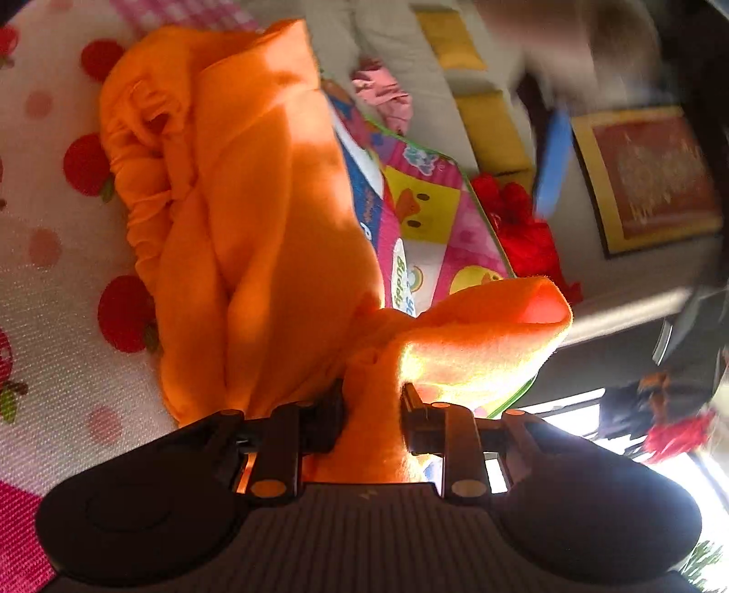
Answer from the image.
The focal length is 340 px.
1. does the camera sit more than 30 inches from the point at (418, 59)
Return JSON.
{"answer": true}
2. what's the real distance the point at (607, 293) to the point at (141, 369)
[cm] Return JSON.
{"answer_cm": 132.2}
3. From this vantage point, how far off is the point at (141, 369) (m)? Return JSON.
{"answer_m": 0.114}
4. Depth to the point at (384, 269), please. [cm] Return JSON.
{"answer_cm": 42.2}
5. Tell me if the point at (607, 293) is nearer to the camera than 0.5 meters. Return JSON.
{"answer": false}
